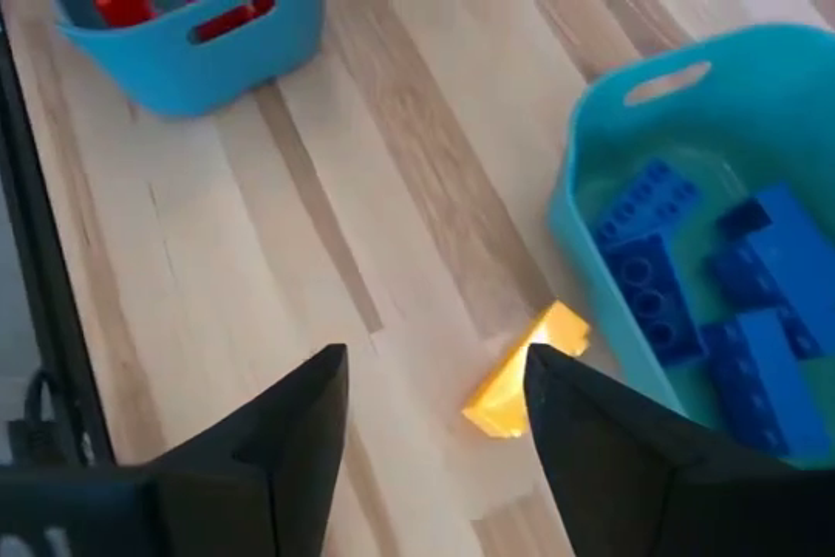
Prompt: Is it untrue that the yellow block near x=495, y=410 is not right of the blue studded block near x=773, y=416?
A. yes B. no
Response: B

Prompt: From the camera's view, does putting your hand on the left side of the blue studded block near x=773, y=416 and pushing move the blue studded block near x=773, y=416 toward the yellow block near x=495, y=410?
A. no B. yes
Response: A

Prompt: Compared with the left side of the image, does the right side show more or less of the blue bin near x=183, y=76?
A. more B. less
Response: B

